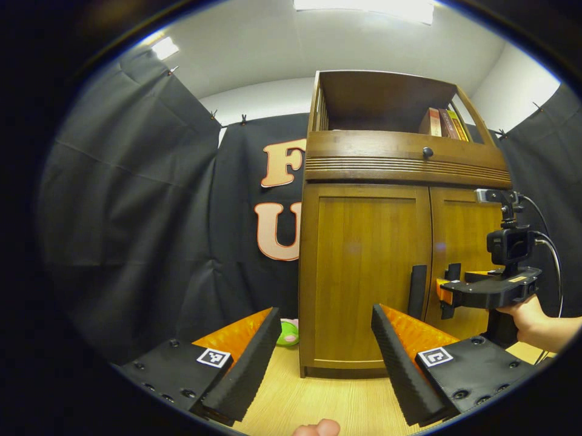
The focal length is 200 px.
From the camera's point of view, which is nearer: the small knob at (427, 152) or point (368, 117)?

The small knob at (427, 152)

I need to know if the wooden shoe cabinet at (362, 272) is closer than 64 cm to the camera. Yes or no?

Yes

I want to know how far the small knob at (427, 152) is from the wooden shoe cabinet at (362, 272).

34.3 cm

